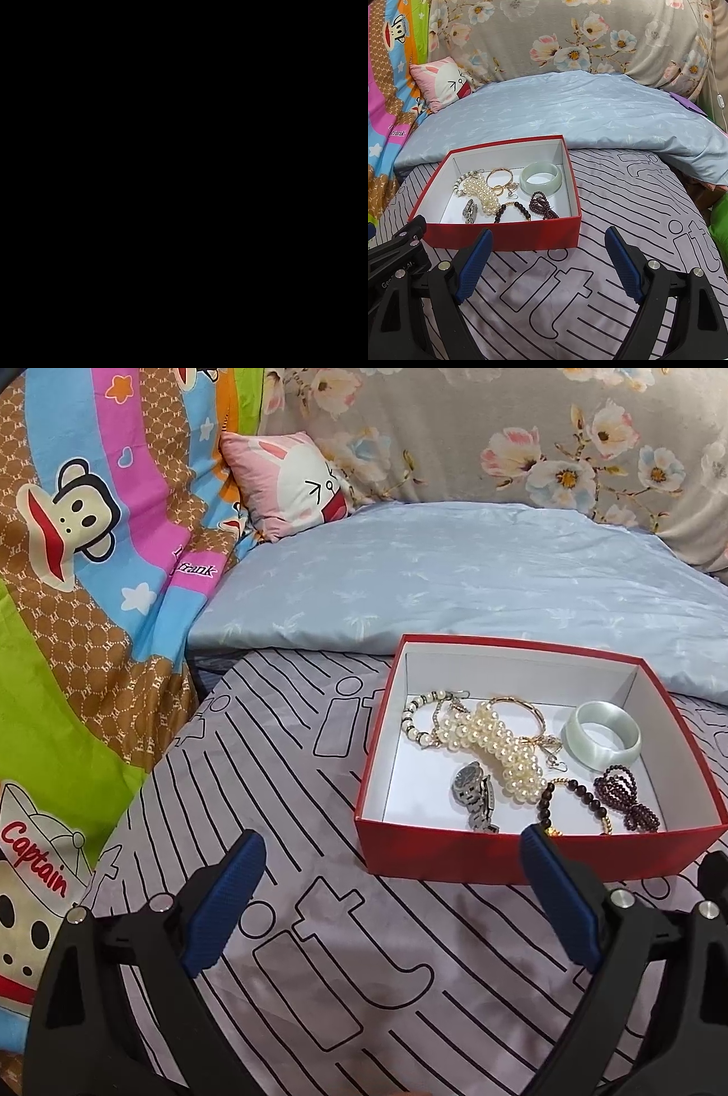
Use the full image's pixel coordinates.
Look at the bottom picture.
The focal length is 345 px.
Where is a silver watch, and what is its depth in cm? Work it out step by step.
Pixel: (474, 797)
Edges: (459, 804), (493, 795)
Size in pixels = √((493 − 459)² + (804 − 795)²) = 35 px
Physical size ≈ 2.5 cm
Distance = focal length × physical size ÷ size in pixels = 345 × 2.5 ÷ 35 = 24.6 cm
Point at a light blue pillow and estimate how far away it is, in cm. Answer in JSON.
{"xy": [474, 581], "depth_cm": 44.9}
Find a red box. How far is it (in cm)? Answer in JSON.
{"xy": [478, 859], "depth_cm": 16.6}
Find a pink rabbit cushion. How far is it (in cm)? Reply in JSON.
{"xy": [295, 483], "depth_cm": 69.1}
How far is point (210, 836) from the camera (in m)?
0.222
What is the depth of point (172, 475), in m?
0.415
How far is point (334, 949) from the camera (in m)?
0.169
